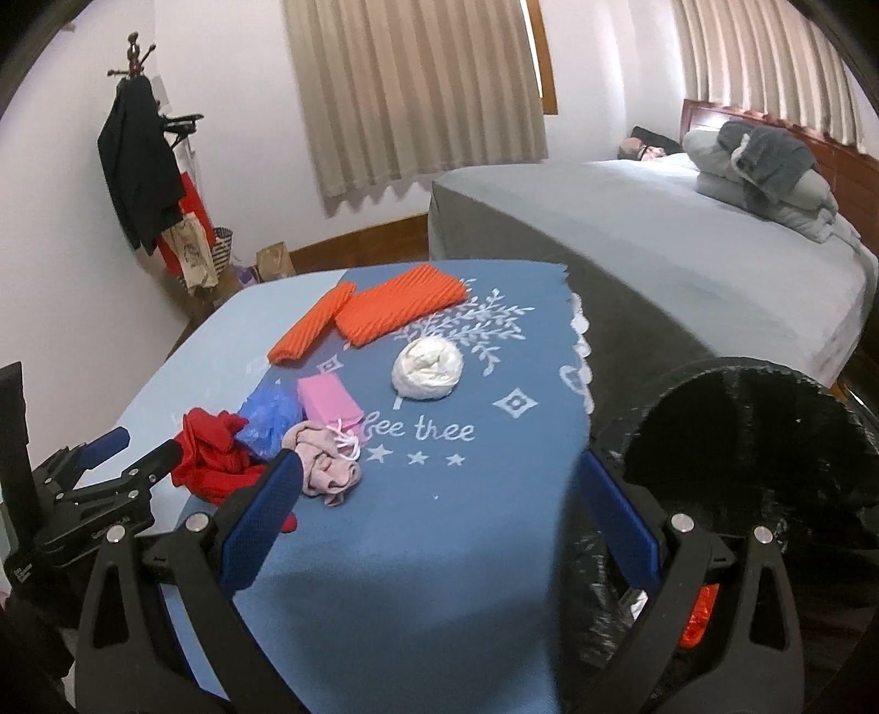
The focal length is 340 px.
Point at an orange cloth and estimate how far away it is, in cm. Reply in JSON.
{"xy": [422, 291], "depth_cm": 38.5}
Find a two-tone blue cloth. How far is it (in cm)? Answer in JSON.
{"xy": [407, 598], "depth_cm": 15.2}
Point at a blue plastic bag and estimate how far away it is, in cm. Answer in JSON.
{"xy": [273, 407], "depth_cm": 23.4}
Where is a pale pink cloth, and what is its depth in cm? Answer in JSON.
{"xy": [330, 474], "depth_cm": 19.5}
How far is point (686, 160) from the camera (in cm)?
148.6
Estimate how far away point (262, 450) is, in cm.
20.7
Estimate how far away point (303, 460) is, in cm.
19.8
